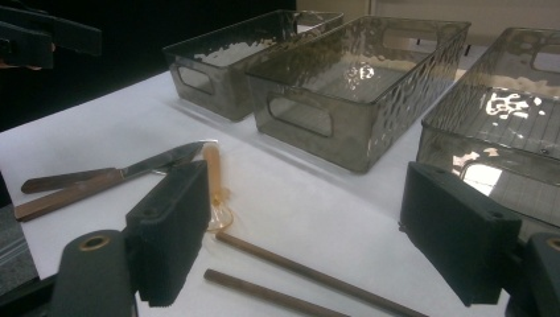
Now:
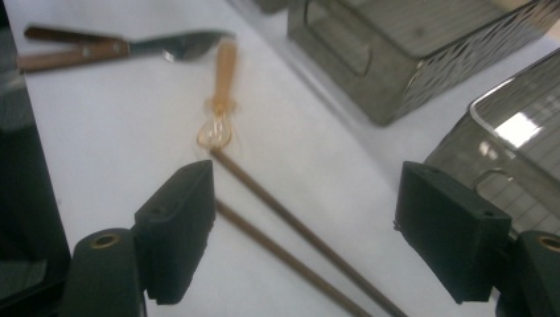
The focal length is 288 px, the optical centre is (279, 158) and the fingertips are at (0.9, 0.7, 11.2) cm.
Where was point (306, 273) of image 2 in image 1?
out of view
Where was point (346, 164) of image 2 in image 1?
[345, 211]
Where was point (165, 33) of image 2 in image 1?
[153, 156]
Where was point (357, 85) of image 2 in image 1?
[329, 146]
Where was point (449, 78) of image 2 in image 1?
[400, 120]
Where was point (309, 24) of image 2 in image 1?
[275, 115]
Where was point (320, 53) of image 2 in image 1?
[290, 134]
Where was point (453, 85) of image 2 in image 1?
[406, 127]
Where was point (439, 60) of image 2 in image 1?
[384, 103]
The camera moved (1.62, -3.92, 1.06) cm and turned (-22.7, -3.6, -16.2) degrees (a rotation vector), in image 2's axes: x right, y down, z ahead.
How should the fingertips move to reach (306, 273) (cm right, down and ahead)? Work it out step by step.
In image 1: out of view, so can't triangulate
Depth ≈ 18.8 cm
Right of the camera = (x − centre x) × depth / focal length = (306 − 279) × 18.8 / 288 = 1.8 cm
Down from the camera = (y − centre y) × depth / focal length = (273 − 158) × 18.8 / 288 = 7.5 cm
From the fingertips = (right, down, depth) − fingertips = (1.8, 7.5, 18.8) − (0.9, 0.7, 11.2) = (0.9, 6.8, 7.6) cm
Would the fingertips close on that exact spot? no
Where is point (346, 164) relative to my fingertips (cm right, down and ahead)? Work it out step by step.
In image 1: (345, 211)
Lens distortion: small
With the camera's turn undone = (345, 211) rotated by (22.7, 3.6, 16.2) degrees = (362, 116)
Shift in y = 116 − 164 = -48 px
Pixels from centre = 116 − 158 = -42 px
Depth = (focal length × move down − pixels from centre × move ahead) / shift = (288 × (-3.92) − (-42) × 1.06) / (-48) = (-1128.96 − (-44.52)) / (-48) = -1084.44 / (-48) = 22.6 cm
Right of the camera = (x − centre x) × depth / focal length = (346 − 279) × 22.6 / 288 = 5.3 cm
Down from the camera = (y − centre y) × depth / focal length = (164 − 158) × 22.6 / 288 = 0.5 cm
From the fingertips = (right, down, depth) − fingertips = (5.3, 0.5, 22.6) − (0.9, 0.7, 11.2) = (4.4, -0.2, 11.4) cm
Would the fingertips close on that exact spot? no
